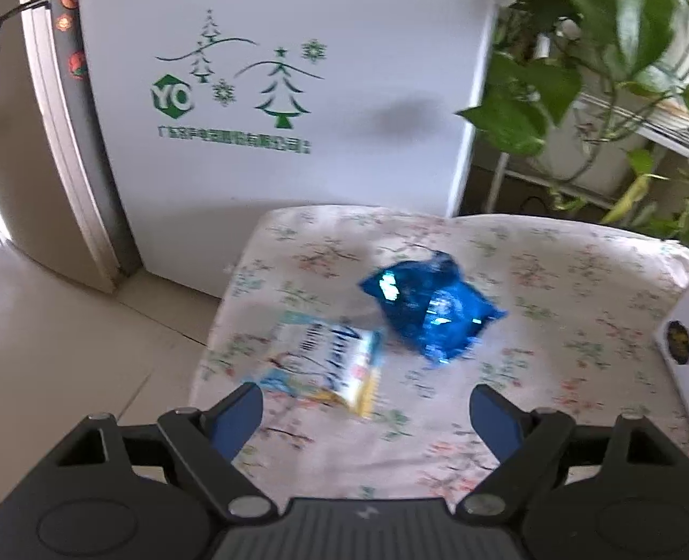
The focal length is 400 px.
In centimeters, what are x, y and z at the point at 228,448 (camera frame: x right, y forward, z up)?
(-3.4, 10.5, -4.8)

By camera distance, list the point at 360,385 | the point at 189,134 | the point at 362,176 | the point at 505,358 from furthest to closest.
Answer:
the point at 189,134
the point at 362,176
the point at 505,358
the point at 360,385

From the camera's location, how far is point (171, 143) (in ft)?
1.497

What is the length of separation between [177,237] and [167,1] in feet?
1.165

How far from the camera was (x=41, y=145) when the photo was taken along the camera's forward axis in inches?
17.73

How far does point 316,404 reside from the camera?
9.48 inches

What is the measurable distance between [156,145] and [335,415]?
428mm

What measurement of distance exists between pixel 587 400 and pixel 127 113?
23.74 inches

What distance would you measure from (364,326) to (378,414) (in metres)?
0.072

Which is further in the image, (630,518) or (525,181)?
(525,181)

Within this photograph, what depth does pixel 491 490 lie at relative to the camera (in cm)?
6.1

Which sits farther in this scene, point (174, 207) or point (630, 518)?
point (174, 207)

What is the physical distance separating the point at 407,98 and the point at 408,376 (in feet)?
0.773

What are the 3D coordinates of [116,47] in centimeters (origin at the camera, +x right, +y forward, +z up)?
(-29.3, 38.2, 29.6)

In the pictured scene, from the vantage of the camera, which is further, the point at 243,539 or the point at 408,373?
the point at 408,373

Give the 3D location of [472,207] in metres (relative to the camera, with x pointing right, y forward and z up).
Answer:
(0.215, 0.646, 0.124)

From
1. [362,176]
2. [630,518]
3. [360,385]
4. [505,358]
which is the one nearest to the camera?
[630,518]

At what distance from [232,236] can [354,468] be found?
0.394 metres

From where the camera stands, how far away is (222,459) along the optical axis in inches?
2.91

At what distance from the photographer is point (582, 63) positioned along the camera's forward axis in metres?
0.340

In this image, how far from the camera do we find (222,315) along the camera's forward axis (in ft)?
0.980

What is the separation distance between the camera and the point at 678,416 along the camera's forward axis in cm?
22.2

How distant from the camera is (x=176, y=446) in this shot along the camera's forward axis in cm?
7.7
